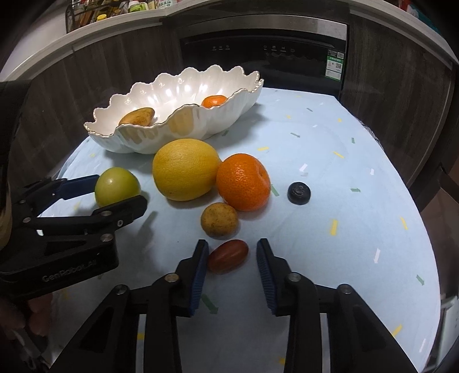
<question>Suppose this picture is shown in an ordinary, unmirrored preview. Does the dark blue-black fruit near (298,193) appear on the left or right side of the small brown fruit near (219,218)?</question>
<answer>right</answer>
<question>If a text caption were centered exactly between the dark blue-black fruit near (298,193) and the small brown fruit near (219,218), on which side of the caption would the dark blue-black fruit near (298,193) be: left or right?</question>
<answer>right</answer>
